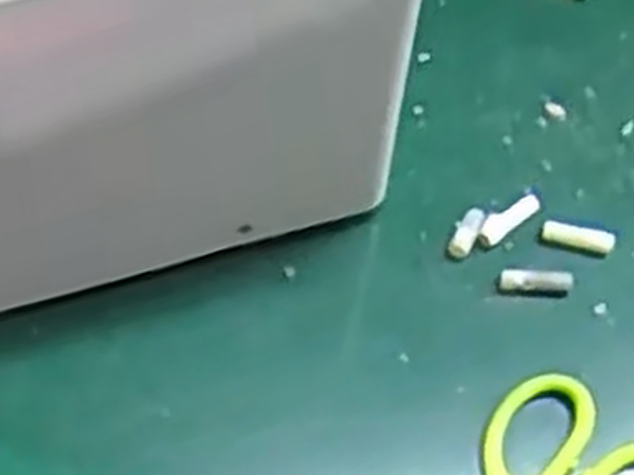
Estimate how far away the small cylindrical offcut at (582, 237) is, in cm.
40.3
